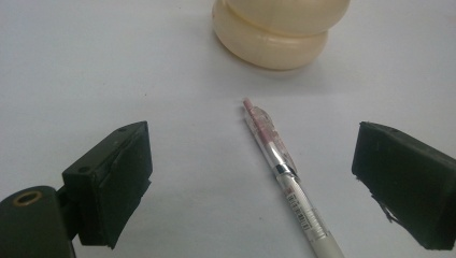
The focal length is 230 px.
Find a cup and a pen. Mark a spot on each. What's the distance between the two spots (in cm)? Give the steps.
Cup: at (276, 32), depth ~ 16.3 cm
Pen: at (282, 166), depth ~ 13.2 cm
Difference across the image ~ 8.9 cm
Depth difference = 16.3 - 13.2 = 3.1 cm
Total distance = sqrt(difference across the image**2 + depth difference**2) = sqrt(8.9**2 + 3.1**2) = 9.4 cm
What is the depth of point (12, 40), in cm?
16.8
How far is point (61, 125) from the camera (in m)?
0.136
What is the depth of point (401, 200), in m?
0.075
